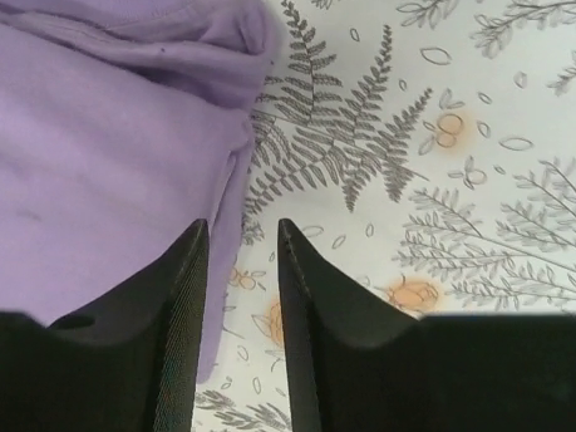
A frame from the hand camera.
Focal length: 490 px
left or right the lavender fabric at 40,132: left
